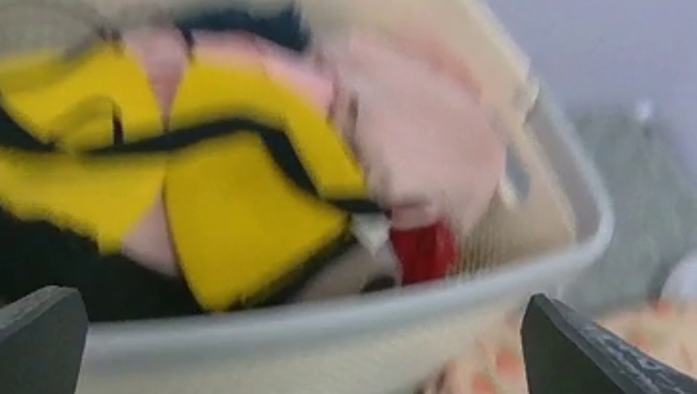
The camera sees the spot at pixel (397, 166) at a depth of 49.7 cm.
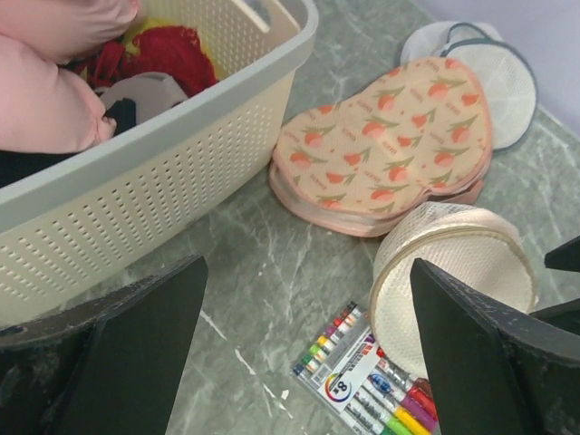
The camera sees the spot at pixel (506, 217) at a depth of 49.8 cm.
